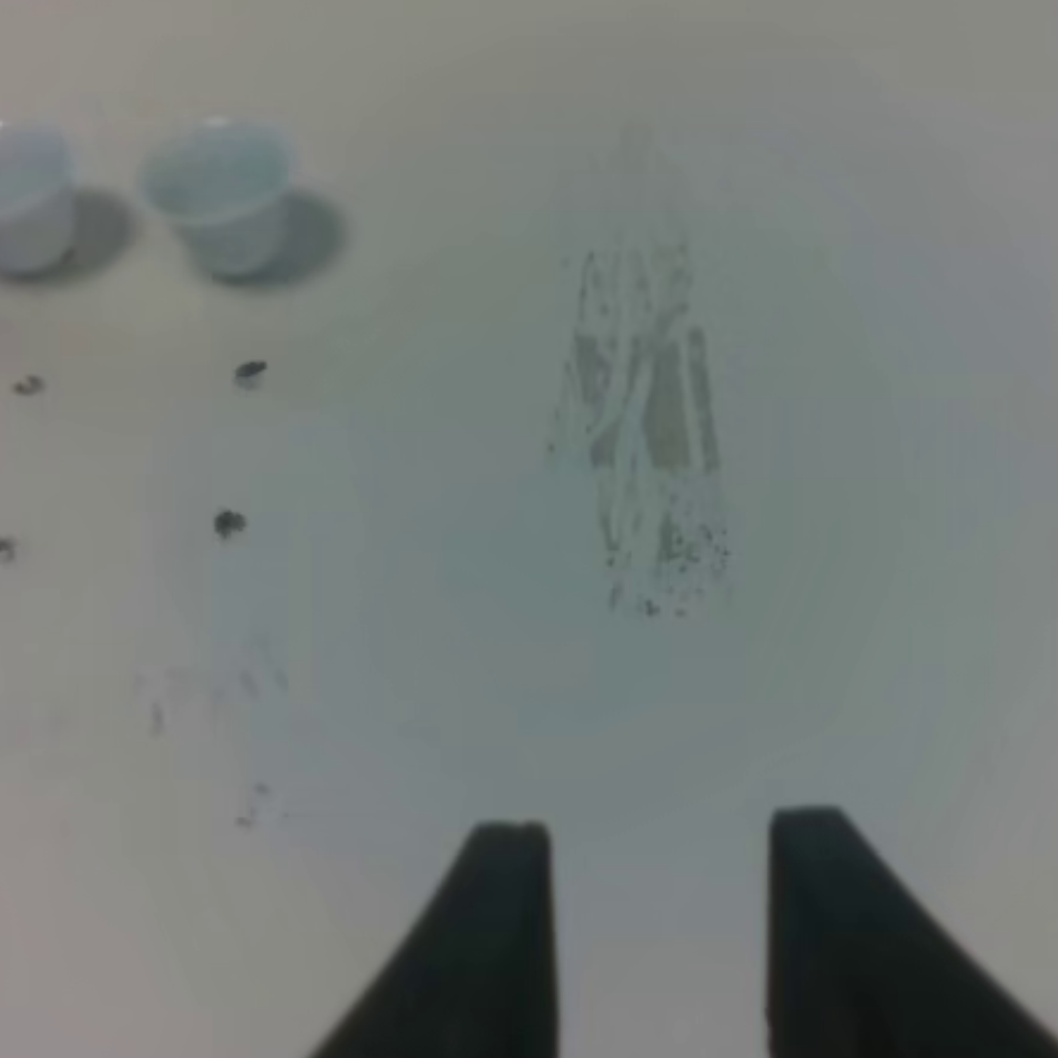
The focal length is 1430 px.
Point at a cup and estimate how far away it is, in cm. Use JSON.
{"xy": [215, 179], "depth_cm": 52.4}
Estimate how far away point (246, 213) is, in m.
0.498
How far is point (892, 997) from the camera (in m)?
0.087
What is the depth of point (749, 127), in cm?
57.6
